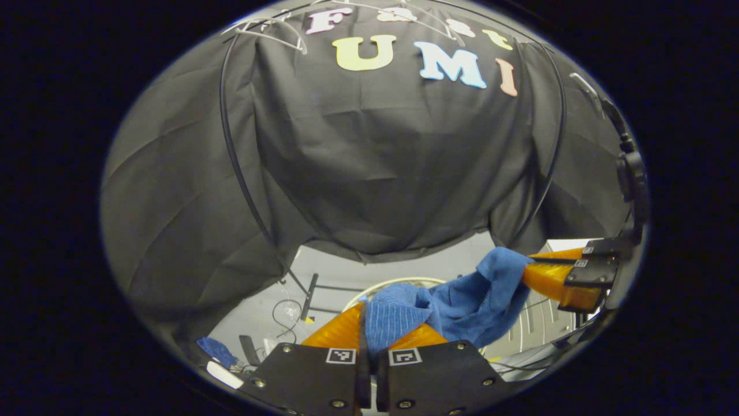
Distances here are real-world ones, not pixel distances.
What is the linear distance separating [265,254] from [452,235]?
113.6 centimetres

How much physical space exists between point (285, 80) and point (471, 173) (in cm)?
109.7

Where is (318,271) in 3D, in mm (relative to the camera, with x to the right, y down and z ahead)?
(-317, 427, 1047)

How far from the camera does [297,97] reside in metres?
0.676

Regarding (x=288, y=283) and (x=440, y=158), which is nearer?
(x=440, y=158)

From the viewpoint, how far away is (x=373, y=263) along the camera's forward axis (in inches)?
41.69

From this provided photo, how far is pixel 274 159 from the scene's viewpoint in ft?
2.788

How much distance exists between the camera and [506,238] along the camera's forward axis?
102.6 cm

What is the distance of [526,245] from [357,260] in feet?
3.909

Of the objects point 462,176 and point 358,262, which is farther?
point 358,262

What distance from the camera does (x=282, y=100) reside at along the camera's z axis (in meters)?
0.677

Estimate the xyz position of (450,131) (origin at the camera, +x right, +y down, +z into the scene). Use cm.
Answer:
(35.9, -40.3, 70.1)

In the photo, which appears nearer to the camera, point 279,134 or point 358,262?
point 279,134

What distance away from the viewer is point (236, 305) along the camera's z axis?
2.780ft

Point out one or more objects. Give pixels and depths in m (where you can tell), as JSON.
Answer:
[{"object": "blue ribbed garment", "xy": [455, 300]}, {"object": "black rack rail", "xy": [231, 144]}, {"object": "grey floor", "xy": [323, 277], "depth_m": 1.016}, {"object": "laundry hamper", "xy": [398, 282]}]

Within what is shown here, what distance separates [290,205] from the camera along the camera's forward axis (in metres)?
1.012

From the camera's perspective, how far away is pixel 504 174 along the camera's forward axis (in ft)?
2.738

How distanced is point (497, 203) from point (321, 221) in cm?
110.2
